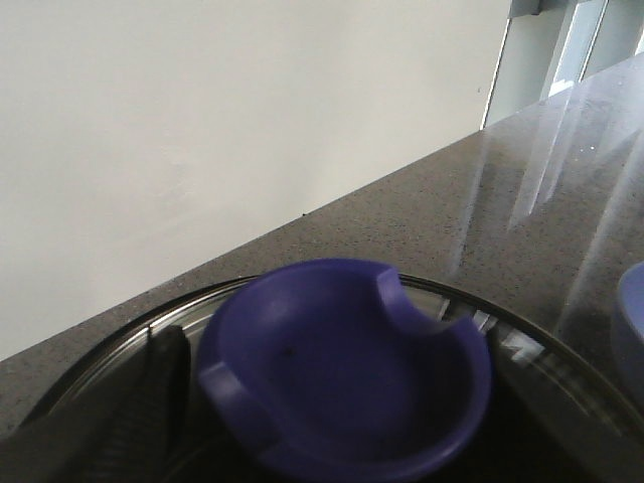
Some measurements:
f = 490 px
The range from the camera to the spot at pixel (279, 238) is 19 inches.
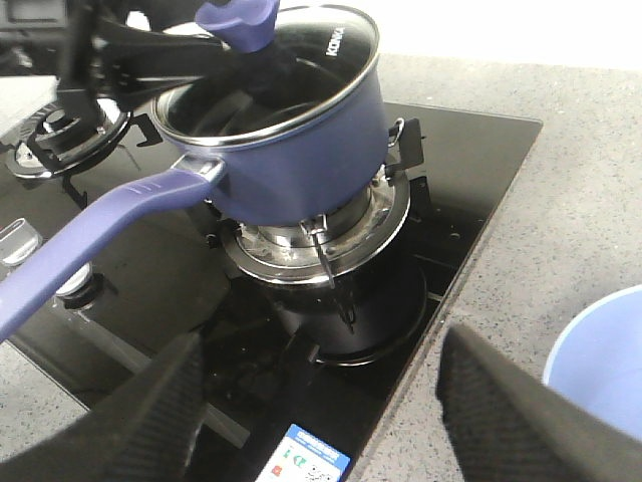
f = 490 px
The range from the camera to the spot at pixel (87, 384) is 15 inches.
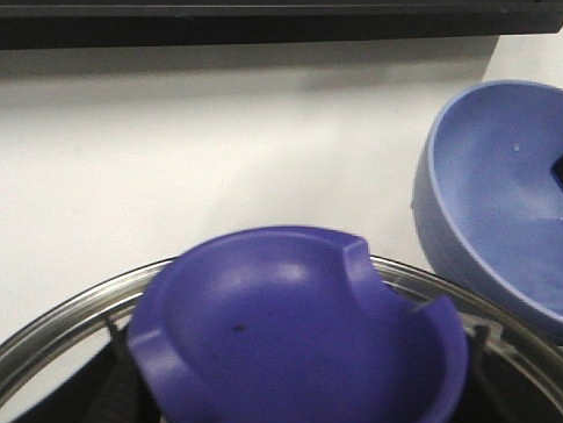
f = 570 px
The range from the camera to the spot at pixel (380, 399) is 4 inches.
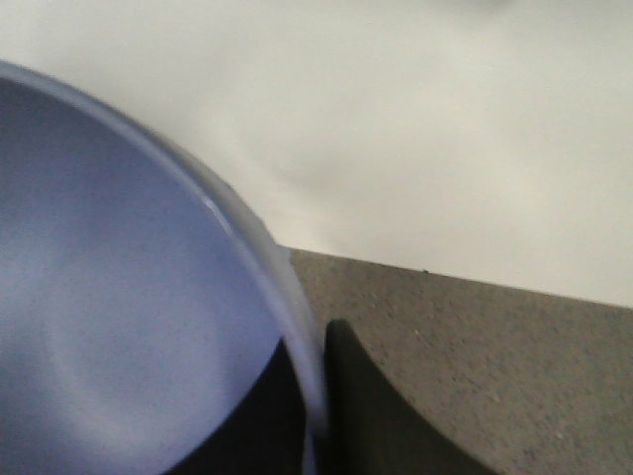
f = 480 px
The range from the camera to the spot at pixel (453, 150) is 12 inches.
